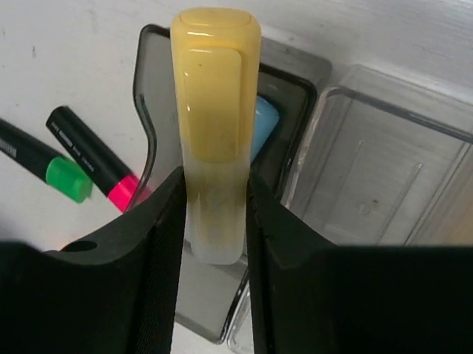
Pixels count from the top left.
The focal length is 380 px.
Question: I want to know how far the yellow-ended highlighter near (215, 41) is from the camera. [millimetres]
Answer: 102

Question: Would you say the yellow-ended highlighter near (215, 41) is wider than 51 mm?
Answer: No.

